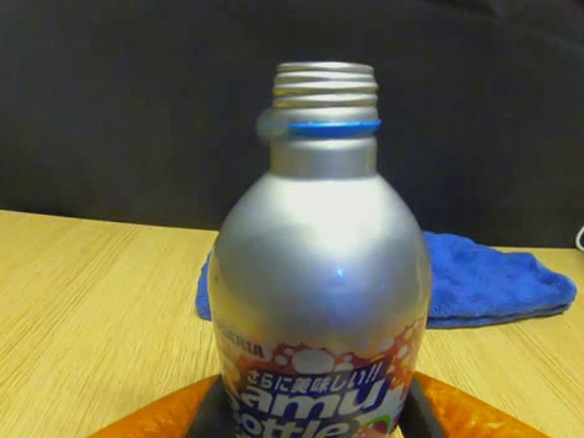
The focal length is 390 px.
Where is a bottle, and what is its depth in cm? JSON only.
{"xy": [320, 269], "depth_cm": 8.7}
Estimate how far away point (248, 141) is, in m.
0.41
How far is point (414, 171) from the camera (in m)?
0.43
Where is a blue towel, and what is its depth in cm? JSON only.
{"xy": [495, 287], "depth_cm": 32.0}
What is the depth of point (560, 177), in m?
0.46
